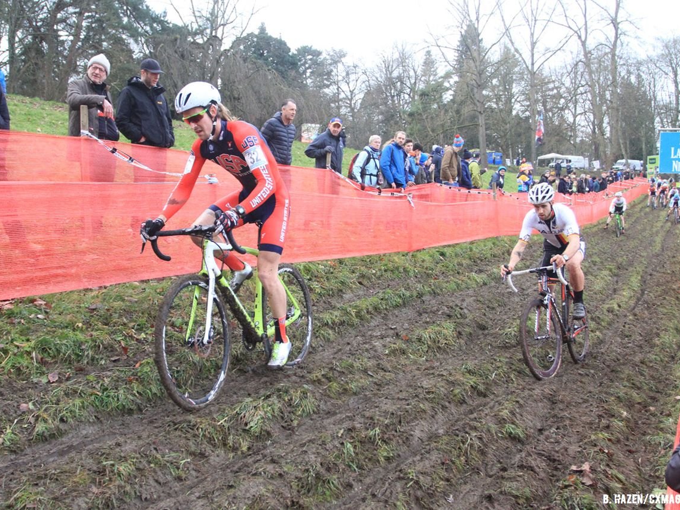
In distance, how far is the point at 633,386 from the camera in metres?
6.46

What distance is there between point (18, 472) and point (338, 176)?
7.79m

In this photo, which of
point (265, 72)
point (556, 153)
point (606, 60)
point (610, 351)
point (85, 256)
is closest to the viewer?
point (85, 256)

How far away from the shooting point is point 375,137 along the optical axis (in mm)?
11300

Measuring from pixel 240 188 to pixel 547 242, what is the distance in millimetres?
4179

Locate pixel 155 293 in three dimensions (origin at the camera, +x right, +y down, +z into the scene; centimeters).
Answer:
(-205, 43, 633)

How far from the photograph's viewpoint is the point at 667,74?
6676 centimetres

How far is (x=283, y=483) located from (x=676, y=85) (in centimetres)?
7817

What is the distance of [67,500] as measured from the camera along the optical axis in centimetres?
336

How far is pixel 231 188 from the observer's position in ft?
25.5

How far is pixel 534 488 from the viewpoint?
4.13 m

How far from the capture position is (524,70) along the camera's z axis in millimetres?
51005

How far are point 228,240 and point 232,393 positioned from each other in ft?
4.38

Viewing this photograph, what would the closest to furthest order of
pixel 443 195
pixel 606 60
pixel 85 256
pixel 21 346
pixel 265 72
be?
1. pixel 21 346
2. pixel 85 256
3. pixel 443 195
4. pixel 265 72
5. pixel 606 60

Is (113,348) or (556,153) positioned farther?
(556,153)

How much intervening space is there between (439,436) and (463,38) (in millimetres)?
27191

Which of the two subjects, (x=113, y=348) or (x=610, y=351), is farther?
(x=610, y=351)

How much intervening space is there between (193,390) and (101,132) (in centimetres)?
393

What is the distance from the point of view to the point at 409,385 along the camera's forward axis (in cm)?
571

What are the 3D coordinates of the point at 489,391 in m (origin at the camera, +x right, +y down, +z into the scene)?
(1.56, 1.42, 5.87)

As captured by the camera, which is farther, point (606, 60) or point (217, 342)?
point (606, 60)

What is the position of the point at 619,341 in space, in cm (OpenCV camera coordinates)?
(417, 129, 834)

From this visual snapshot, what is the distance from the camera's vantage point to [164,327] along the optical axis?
13.6 ft
